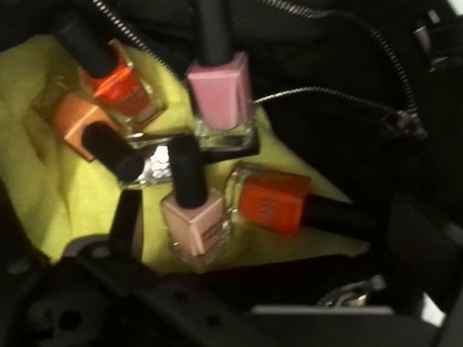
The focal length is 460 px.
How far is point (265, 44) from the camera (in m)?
0.22
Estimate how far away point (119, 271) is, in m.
0.11
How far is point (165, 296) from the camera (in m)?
0.09
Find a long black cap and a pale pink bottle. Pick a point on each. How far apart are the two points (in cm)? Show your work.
Long black cap: at (90, 51), depth: about 21.3 cm
Pale pink bottle: at (219, 80), depth: about 21.4 cm
Offset in the image plane: about 6.1 cm
Depth offset = 21.4 - 21.3 = 0.1 cm
Distance = sqrt(offset in the image plane^2 + depth offset^2) = sqrt(6.1^2 + 0.1^2) = 6.1 cm
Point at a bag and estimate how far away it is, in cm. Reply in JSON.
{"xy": [378, 115], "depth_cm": 23.7}
